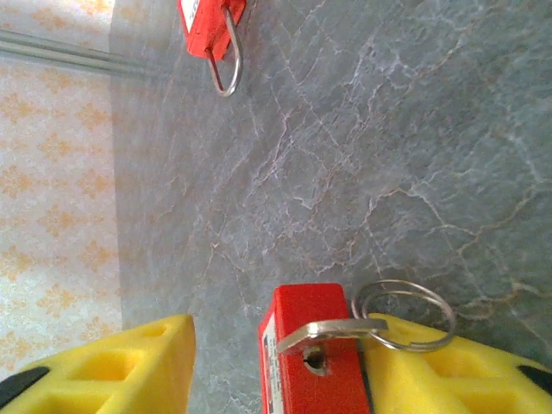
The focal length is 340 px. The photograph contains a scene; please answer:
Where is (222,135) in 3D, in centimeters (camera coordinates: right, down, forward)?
(-3.4, -4.1, 20.0)

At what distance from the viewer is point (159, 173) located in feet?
1.08

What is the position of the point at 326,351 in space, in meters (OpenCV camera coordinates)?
(0.012, 0.037, 0.084)

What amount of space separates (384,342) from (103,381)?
0.06 m

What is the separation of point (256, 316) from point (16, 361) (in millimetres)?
590

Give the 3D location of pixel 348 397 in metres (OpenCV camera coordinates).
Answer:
(0.017, 0.047, 0.082)

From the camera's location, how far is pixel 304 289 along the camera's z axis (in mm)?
97

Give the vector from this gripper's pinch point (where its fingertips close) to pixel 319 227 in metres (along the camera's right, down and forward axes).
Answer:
(0.015, -0.027, 0.034)

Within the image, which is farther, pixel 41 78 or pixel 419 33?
pixel 41 78

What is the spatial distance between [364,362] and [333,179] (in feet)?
0.20

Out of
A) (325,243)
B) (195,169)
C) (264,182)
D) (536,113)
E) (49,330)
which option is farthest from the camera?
(49,330)

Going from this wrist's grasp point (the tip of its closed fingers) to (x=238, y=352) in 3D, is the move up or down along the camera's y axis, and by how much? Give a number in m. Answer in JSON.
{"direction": "down", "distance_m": 0.047}

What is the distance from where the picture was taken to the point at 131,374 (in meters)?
0.06

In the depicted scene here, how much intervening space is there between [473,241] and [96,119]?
75.9 centimetres

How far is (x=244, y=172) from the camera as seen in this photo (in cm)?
17.7

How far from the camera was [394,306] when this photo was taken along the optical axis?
0.324 ft

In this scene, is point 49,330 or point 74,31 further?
point 74,31

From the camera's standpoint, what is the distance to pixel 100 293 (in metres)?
0.62

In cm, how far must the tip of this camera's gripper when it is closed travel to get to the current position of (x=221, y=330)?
12.8

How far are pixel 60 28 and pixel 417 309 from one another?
0.77 meters

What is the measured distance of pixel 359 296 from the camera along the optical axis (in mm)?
107

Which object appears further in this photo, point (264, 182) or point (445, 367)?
point (264, 182)

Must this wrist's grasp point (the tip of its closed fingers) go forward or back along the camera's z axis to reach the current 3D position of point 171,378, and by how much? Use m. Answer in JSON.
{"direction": "back", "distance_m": 0.018}

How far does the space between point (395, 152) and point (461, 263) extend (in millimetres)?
35

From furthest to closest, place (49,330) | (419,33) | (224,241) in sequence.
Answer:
(49,330), (224,241), (419,33)

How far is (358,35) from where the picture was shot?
109 mm

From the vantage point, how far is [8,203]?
0.58 metres
